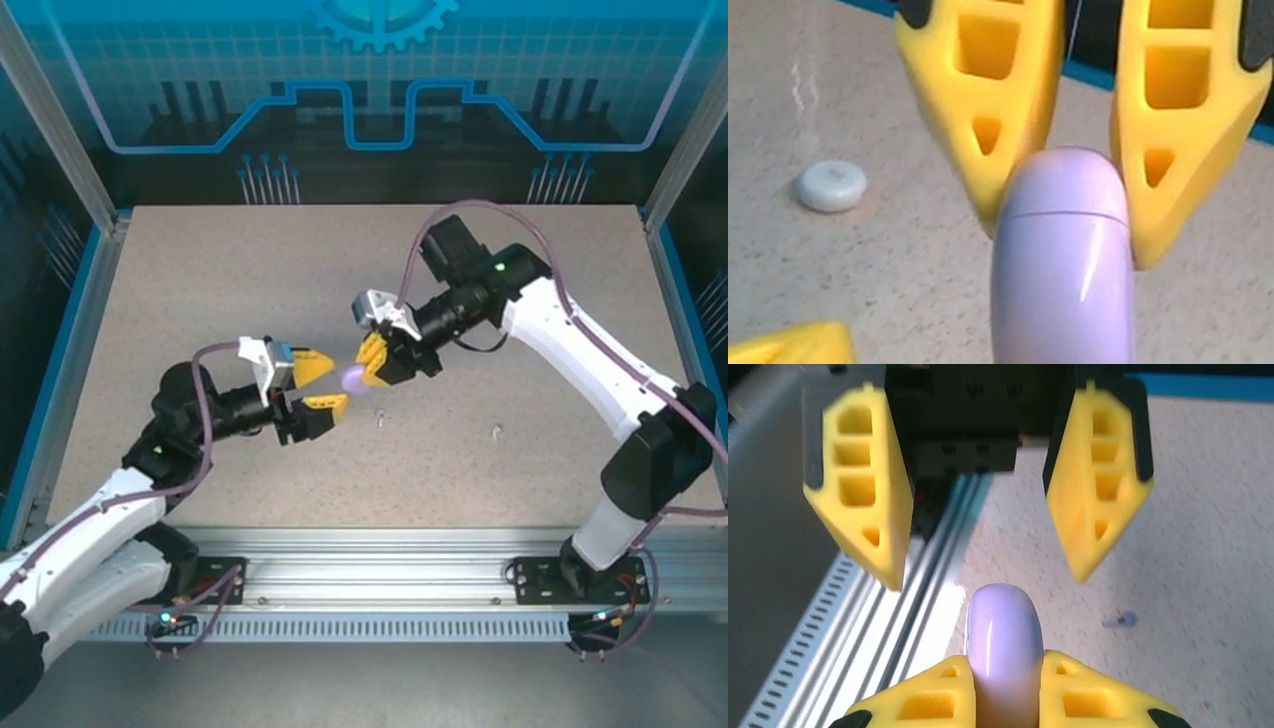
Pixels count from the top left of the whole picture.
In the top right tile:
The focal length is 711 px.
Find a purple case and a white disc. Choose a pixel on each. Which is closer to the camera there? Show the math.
Purple case: at (1065, 313), depth: about 9.4 cm
White disc: at (827, 184), depth: about 50.8 cm
Comparison: 9.4 < 50.8
Answer: purple case
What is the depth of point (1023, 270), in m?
0.097
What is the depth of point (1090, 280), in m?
0.095
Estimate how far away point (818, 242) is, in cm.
48.3
